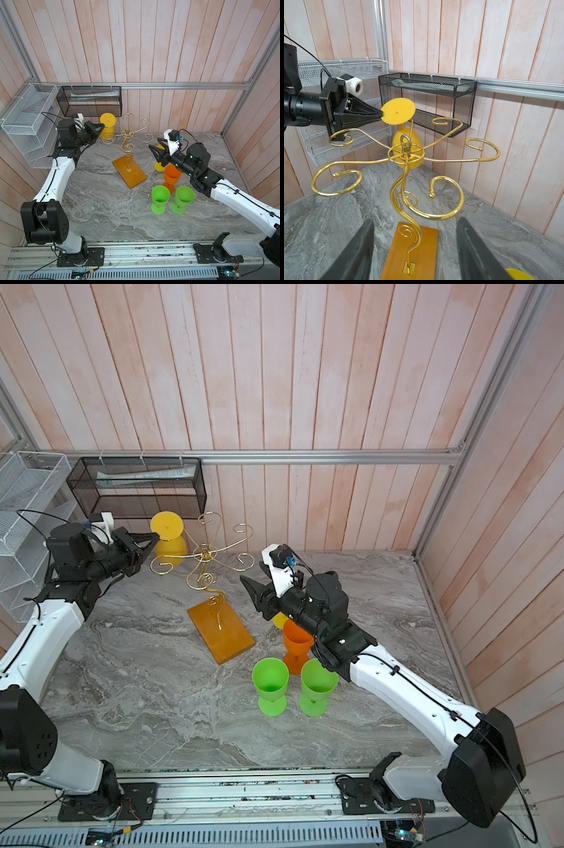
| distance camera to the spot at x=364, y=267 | 7.7cm |
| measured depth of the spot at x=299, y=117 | 26.2cm |
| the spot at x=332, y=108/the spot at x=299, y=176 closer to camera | the spot at x=332, y=108 |
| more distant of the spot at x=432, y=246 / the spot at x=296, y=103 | the spot at x=432, y=246 |
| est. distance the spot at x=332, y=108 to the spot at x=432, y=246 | 39.9cm |
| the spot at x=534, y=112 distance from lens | 43.4cm |
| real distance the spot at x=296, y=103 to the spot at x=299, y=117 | 2.2cm |
